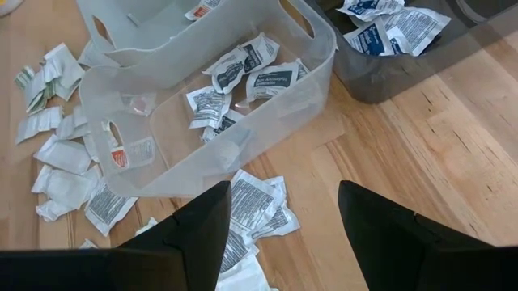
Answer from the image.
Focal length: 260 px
Input: To hide the part of the dark bin located at (376,77), which half of the photo should you cover, the right or left?
Output: right
Input: If the next step is grabbing the longer white packet located at (209,103), which way, right or left in the camera image, should the gripper head?
Output: left
